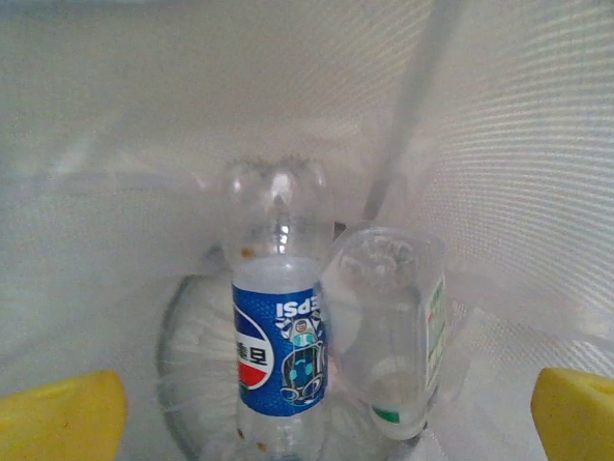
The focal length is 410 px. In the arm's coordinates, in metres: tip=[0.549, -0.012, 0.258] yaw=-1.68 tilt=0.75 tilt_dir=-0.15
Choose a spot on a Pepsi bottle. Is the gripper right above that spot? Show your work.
Pepsi bottle: at (281, 349)
Going straight down, the gripper lands at: (319, 375)
Gap right in the image ≈ -0.022 m
Gap up in the image ≈ 0.015 m
Image right, in the arm's axes = (cos(yaw), sin(yaw)) = (cos(-1.68), sin(-1.68)) = (-0.109, -0.994)
Image up, in the arm's axes = (-sin(yaw), cos(yaw)) = (0.994, -0.109)
Move = gap right · image right + gap up · image up = -0.022 · (-0.109, -0.994) + 0.015 · (0.994, -0.109) = (0.017, 0.020) m
Target = tip + move = (0.549, -0.012) + (0.017, 0.020) = (0.566, 0.008) m
Length of the move = √(0.017² + 0.020²) = 0.026 m
Lined up (within 0.02 m)? 0.026 ≥ 0.02, so no
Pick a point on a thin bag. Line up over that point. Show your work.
Thin bag: at (528, 147)
Going straight down, the gripper lands at: (319, 375)
Gap right in the image ≈ 0.073 m
Gap up in the image ≈ 0.078 m
Image right, in the arm's axes = (cos(yaw), sin(yaw)) = (cos(-1.68), sin(-1.68)) = (-0.109, -0.994)
Image up, in the arm's axes = (-sin(yaw), cos(yaw)) = (0.994, -0.109)
Move = gap right · image right + gap up · image up = 0.073 · (-0.109, -0.994) + 0.078 · (0.994, -0.109) = (0.070, -0.081) m
Target = tip + move = (0.549, -0.012) + (0.070, -0.081) = (0.619, -0.093) m
Length of the move = √(0.070² + (-0.081)²) = 0.107 m
Lined up before moving (within 0.02 m)? 0.107 ≥ 0.02, so no
